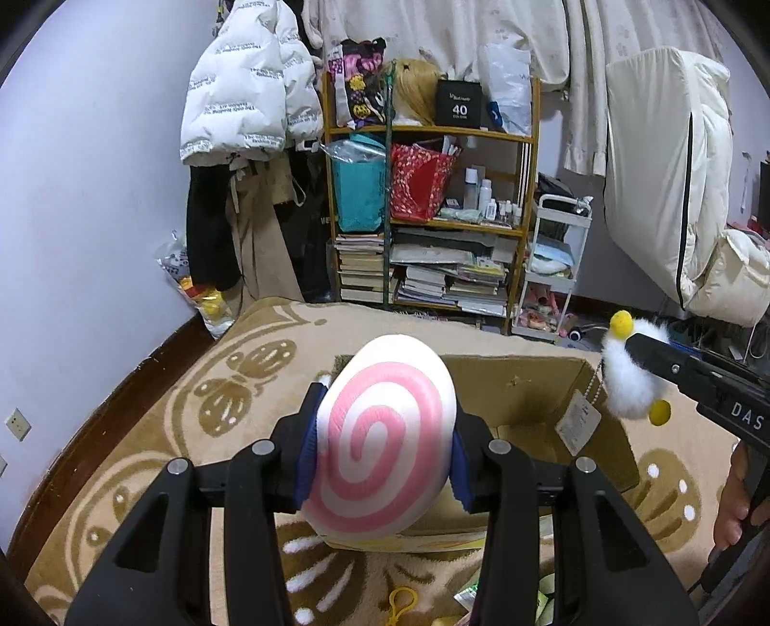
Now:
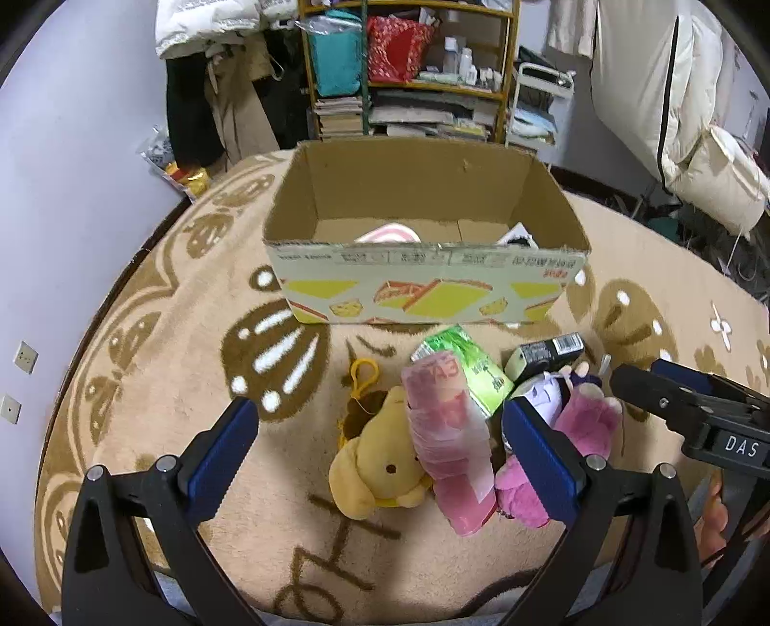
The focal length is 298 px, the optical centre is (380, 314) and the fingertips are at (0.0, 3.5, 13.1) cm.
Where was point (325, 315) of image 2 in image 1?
[363, 551]
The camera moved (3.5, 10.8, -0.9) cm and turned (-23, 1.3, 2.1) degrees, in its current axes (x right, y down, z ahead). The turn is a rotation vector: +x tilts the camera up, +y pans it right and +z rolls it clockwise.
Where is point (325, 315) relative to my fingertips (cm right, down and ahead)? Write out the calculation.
Match in image 1: (363, 551)
Lens distortion: too large to triangulate
Depth by eye ≈ 26.1 cm
Right of the camera = (x − centre x) × depth / focal length = (325 − 380) × 26.1 / 298 = -4.8 cm
Down from the camera = (y − centre y) × depth / focal length = (315 − 314) × 26.1 / 298 = 0.1 cm
From the fingertips = (right, down, depth) − fingertips = (-4.8, 0.1, 26.1) − (0.0, 3.5, 13.1) = (-4.8, -3.4, 13.0) cm
Would the fingertips close on that exact spot? no
